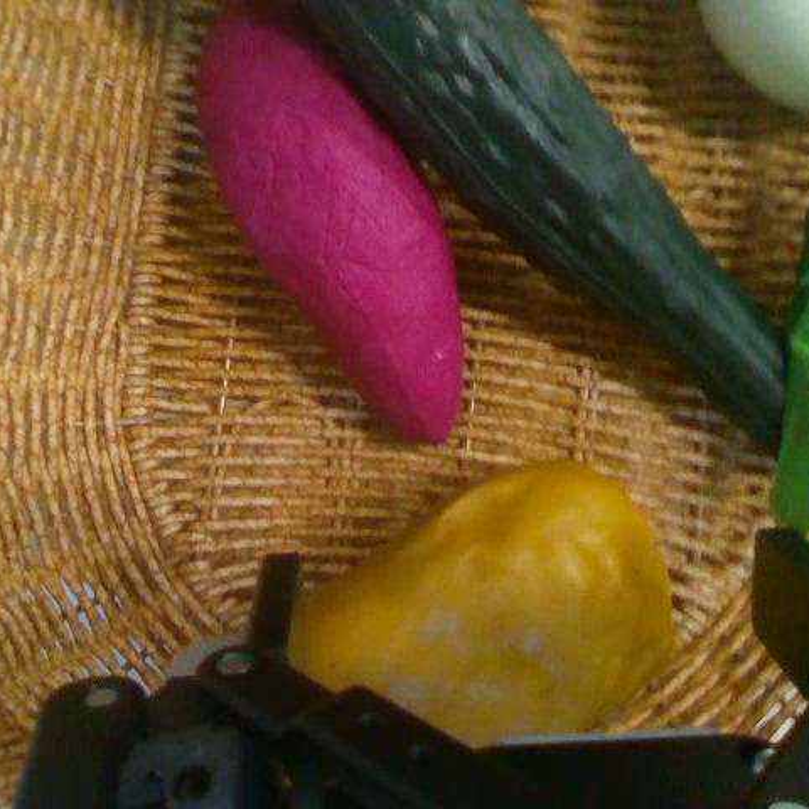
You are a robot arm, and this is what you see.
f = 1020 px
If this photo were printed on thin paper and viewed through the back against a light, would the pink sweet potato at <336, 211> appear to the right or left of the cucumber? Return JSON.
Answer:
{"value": "right"}
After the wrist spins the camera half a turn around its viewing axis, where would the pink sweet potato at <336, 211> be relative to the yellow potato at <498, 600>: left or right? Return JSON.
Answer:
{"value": "right"}
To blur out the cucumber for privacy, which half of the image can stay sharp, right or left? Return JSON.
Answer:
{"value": "left"}
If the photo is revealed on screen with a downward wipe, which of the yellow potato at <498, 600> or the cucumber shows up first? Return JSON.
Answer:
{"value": "the cucumber"}
